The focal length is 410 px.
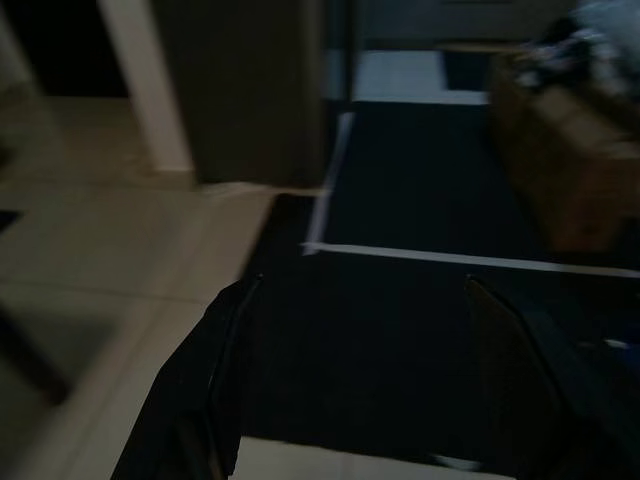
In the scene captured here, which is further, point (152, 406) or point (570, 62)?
point (570, 62)

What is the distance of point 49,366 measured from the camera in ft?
2.929

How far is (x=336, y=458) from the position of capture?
2.681 ft

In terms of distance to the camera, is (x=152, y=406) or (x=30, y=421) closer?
(x=152, y=406)

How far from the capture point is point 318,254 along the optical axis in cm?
122.4

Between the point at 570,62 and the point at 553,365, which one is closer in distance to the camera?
the point at 553,365

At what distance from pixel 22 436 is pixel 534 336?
1.118m

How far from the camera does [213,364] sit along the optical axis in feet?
0.237

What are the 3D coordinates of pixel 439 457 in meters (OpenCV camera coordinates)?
(0.234, 0.433, 0.809)

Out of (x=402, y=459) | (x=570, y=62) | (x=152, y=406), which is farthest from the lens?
(x=570, y=62)

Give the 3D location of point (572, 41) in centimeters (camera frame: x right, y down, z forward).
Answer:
(79.9, -62.7, 129.6)

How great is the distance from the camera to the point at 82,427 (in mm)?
876

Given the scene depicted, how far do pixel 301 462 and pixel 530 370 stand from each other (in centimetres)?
85.2

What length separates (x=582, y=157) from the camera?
3.474ft

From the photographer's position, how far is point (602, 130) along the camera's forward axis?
1.051 m

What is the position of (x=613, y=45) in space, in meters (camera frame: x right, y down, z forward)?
(0.869, -0.575, 1.215)

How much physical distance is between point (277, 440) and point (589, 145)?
1.037 metres

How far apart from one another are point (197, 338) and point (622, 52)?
157.1cm

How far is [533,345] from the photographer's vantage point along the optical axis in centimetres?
7.6

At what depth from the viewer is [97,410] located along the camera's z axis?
35.37 inches

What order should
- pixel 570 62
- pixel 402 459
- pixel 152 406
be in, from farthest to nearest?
pixel 570 62
pixel 402 459
pixel 152 406

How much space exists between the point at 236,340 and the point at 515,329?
0.056 m
